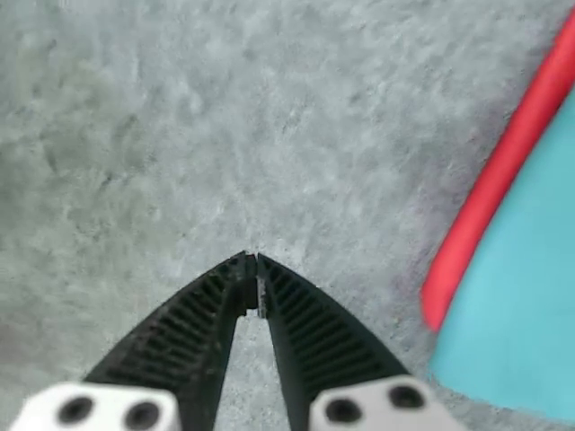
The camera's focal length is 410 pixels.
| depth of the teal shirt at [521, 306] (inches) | 6.4 |
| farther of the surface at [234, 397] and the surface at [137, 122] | surface at [234, 397] |
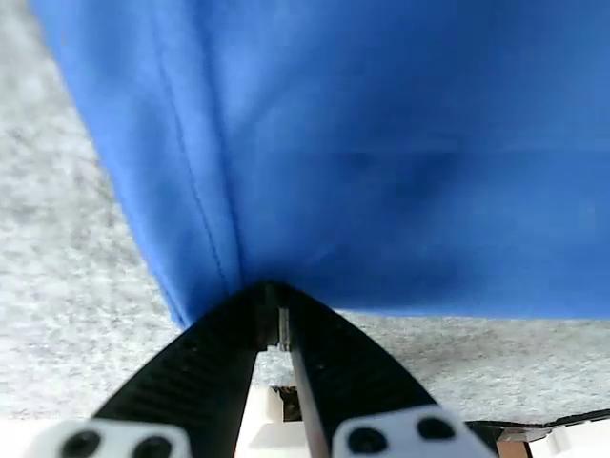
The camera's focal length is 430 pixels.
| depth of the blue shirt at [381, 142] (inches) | 3.4 |
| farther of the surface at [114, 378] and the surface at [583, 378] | surface at [583, 378] |
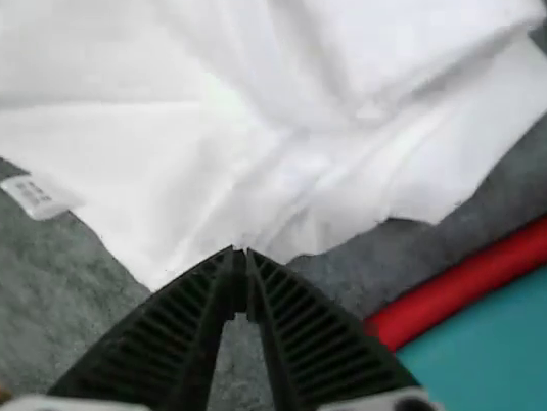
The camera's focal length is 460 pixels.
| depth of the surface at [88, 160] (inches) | 6.1 |
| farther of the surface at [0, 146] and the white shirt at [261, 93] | surface at [0, 146] |
